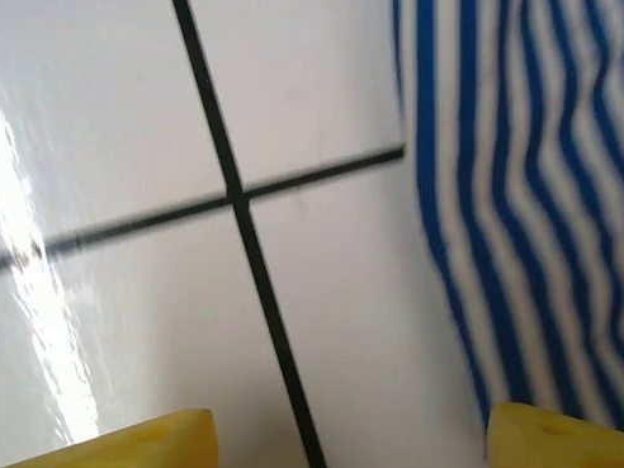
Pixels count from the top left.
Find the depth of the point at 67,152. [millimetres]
About 117 millimetres from the camera.

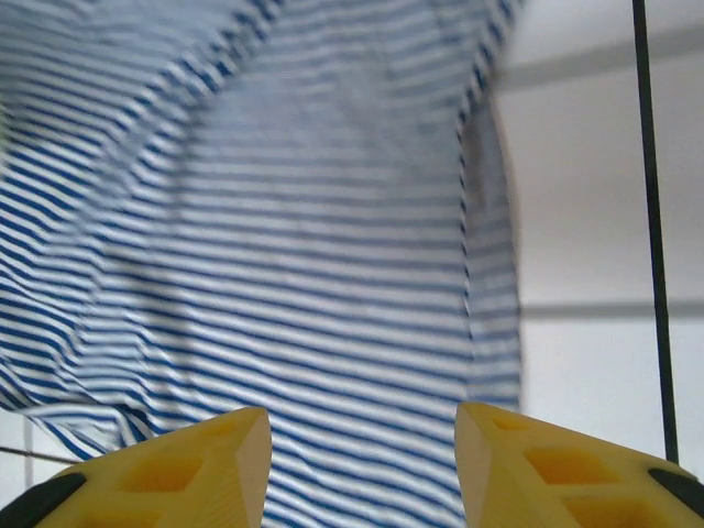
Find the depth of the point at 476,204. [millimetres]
About 191 millimetres from the camera.

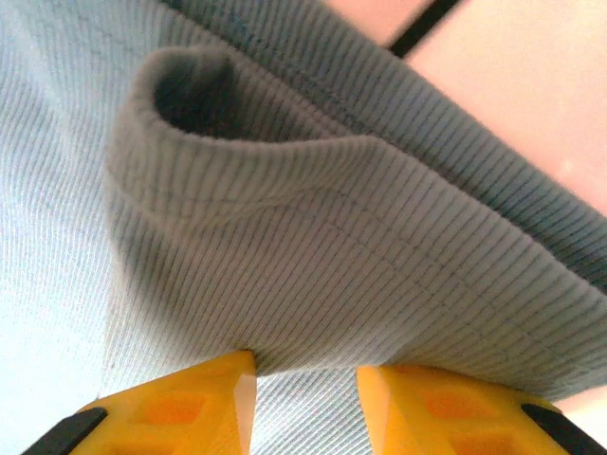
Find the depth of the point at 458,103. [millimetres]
About 61 millimetres from the camera.

